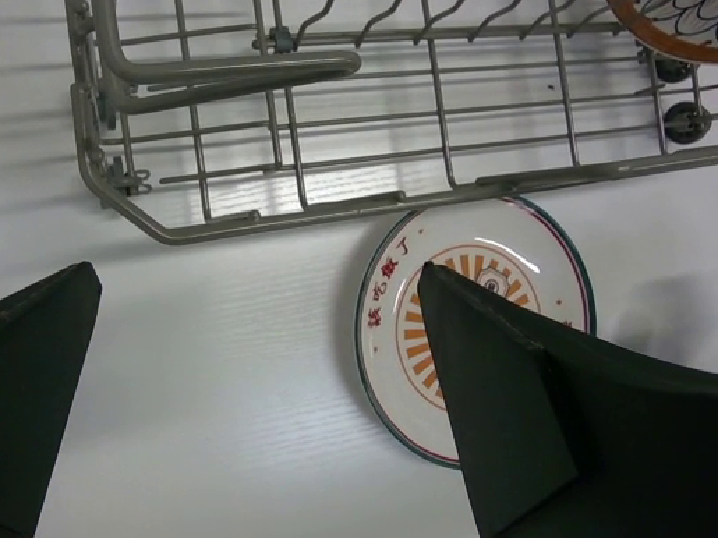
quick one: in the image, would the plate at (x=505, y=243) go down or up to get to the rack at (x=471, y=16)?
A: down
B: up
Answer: B
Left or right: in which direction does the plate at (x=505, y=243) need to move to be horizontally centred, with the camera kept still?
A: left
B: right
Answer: A
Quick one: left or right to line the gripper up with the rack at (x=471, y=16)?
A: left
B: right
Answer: B
